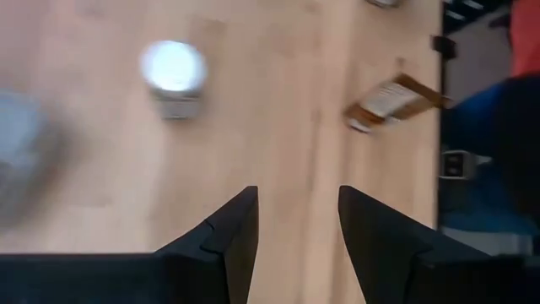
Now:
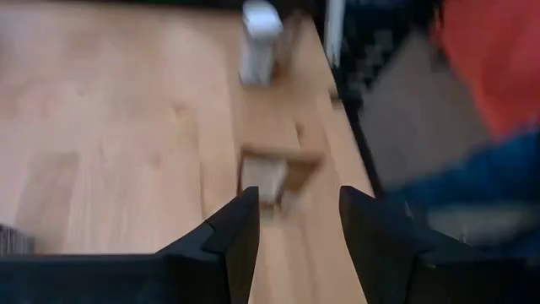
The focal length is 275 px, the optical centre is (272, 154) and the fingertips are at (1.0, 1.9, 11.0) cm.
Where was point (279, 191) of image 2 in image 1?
[390, 113]
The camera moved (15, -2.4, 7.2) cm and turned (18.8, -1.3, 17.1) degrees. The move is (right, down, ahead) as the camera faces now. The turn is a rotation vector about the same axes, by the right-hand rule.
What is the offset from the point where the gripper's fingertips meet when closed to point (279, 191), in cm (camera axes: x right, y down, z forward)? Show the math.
Match in image 1: (390, 113)
Lens distortion: small
Without the rotation = (390, 113) rotated by (-18.8, 1.3, -17.1) degrees = (392, 169)
Parallax in x = 392 - 279 = 113 px
Pixels from centre = 392 - 272 = 120 px
Depth = (focal length * move right - pixels from centre * move ahead) / parallax = (275 * 15 - 120 * 7.2) / 113 = (4125 - 864) / 113 = 3261 / 113 = 28.9 cm
Right of the camera = (x - centre x) * depth / focal length = (279 - 272) * 28.9 / 275 = 0.7 cm
Down from the camera = (y - centre y) * depth / focal length = (191 - 154) * 28.9 / 275 = 3.9 cm
Offset = (right, down, depth) - fingertips = (0.7, 3.9, 28.9) - (1.0, 1.9, 11.0) = (-0.3, 2.0, 17.9) cm
Would the fingertips close on that exact spot? no
